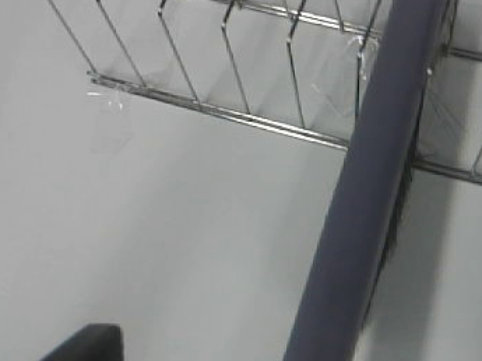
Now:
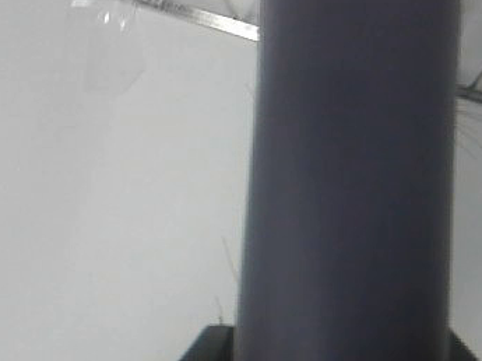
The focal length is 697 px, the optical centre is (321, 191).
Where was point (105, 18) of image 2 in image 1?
[109, 103]
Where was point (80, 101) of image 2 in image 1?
[86, 157]
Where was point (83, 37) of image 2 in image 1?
[92, 115]
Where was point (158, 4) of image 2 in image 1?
[145, 92]
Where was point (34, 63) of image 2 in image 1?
[57, 133]
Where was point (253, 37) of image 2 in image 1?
[209, 113]
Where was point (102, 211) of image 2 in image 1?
[95, 232]
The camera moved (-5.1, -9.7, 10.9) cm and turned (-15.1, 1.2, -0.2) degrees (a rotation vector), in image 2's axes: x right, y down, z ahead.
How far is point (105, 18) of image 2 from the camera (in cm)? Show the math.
Same point in image 1: (109, 103)
Lens distortion: small
Without the rotation = (109, 103) rotated by (15.1, -1.2, 0.2) degrees = (77, -97)
Disparity in y = -97 − 18 = -115 px
Pixels from centre = -97 − 191 = -288 px
Depth = (focal length × move down − pixels from centre × move ahead) / disparity = (697 × (-9.7) − (-288) × 10.9) / (-115) = (-6760.9 − (-3139.2)) / (-115) = -3621.7 / (-115) = 31.5 cm
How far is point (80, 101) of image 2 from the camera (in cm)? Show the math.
Same point in image 1: (86, 157)
Lens distortion: small
Without the rotation = (86, 157) rotated by (15.1, -1.2, 0.2) degrees = (58, -36)
Disparity in y = -36 − 101 = -137 px
Pixels from centre = -36 − 191 = -227 px
Depth = (focal length × move down − pixels from centre × move ahead) / disparity = (697 × (-9.7) − (-227) × 10.9) / (-137) = (-6760.9 − (-2474.3)) / (-137) = -4286.6 / (-137) = 31.3 cm
